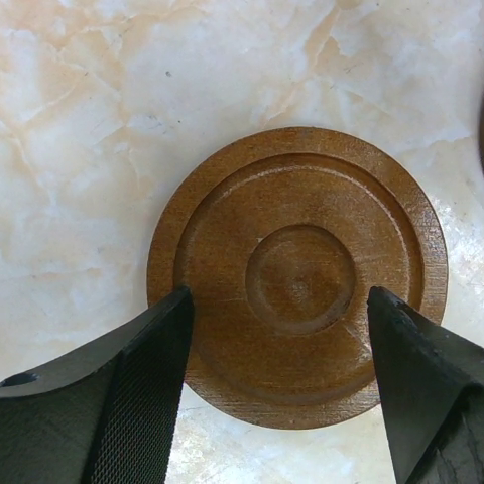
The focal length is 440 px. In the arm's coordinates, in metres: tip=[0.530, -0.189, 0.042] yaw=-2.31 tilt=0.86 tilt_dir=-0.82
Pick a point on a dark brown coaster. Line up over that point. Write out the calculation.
Dark brown coaster: at (299, 222)
Spot straight below the gripper: (276, 293)
Offset right in the image ~ 0.009 m
Offset up in the image ~ 0.026 m
Image right, in the arm's axes = (cos(yaw), sin(yaw)) = (cos(-2.31), sin(-2.31)) = (-0.674, -0.739)
Image up, in the arm's axes = (-sin(yaw), cos(yaw)) = (0.739, -0.674)
Move = offset right * image right + offset up * image up = 0.009 * (-0.674, -0.739) + 0.026 * (0.739, -0.674) = (0.013, -0.024) m
Target = tip + move = (0.530, -0.189) + (0.013, -0.024) = (0.543, -0.213) m
Distance to move = sqrt(0.013**2 + (-0.024)**2) = 0.027 m
Lined up to begin with (within 0.02 m)? 0.027 >= 0.02, so no
